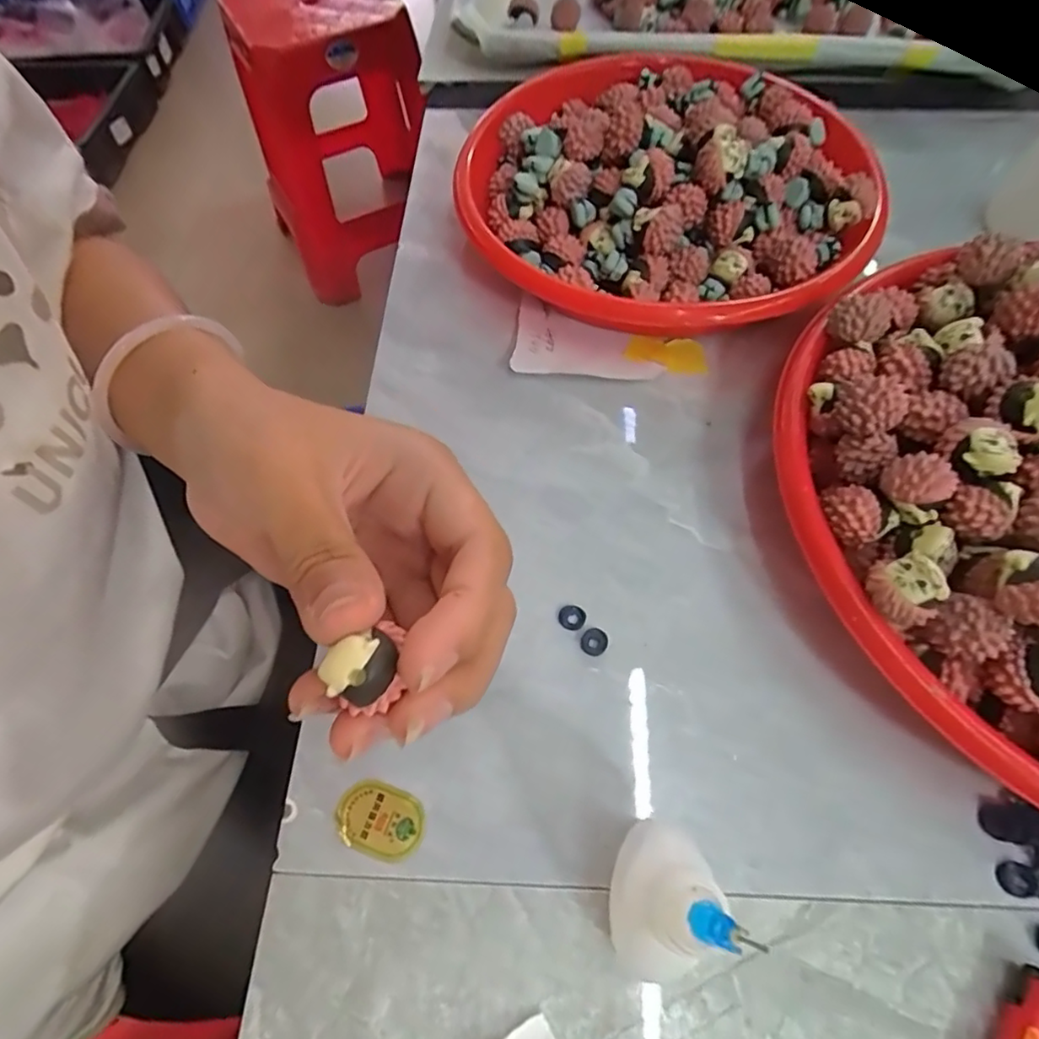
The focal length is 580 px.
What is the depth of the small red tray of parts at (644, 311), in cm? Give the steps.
Edge pixels: (452, 174), (891, 208)
Real size ~ 21.0 cm
Size in the image = sqrt((891 - 452)**2 + (208 - 174)**2) = 440 px
Distance = focal length * real size / size in the image = 580 * 21.0 / 440 = 27.7 cm
